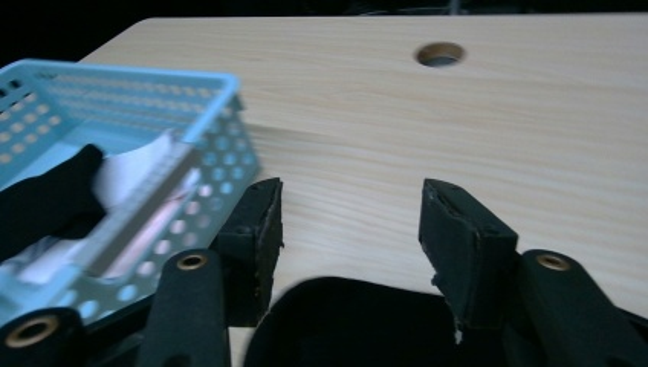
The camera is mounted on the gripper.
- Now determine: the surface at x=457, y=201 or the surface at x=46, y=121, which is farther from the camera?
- The surface at x=46, y=121.
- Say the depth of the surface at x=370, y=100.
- About 314 millimetres.
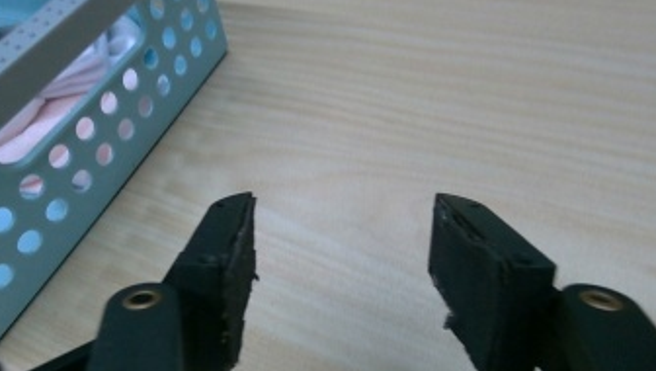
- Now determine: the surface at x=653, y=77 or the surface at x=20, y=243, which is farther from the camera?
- The surface at x=653, y=77.
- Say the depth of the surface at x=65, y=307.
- About 160 millimetres.
